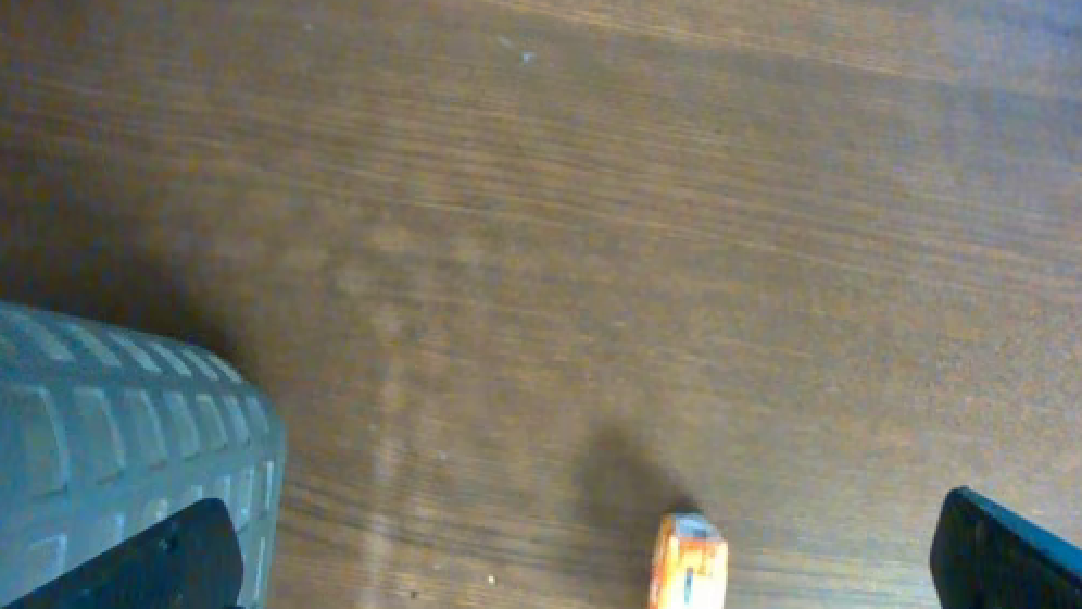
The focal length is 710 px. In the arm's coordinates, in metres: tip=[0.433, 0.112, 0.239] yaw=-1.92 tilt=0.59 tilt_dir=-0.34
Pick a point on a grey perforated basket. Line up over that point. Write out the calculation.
Grey perforated basket: pixel (79, 425)
Going straight down, the gripper lands at: (589, 428)
Offset right in the image ≈ -0.120 m
Offset up in the image ≈ 0.009 m
Image right, in the arm's axes = (cos(yaw), sin(yaw)) = (cos(-1.92), sin(-1.92)) = (-0.342, -0.940)
Image up, in the arm's axes = (-sin(yaw), cos(yaw)) = (0.940, -0.342)
Move = offset right × image right + offset up × image up = -0.120 × (-0.342, -0.940) + 0.009 × (0.940, -0.342) = (0.050, 0.110) m
Goal = tip + move = (0.433, 0.112) + (0.050, 0.110) = (0.483, 0.222) m
Length of the move = √(0.050² + 0.110²) = 0.121 m
Lined up before moving (within 0.02 m)? 0.121 ≥ 0.02, so no
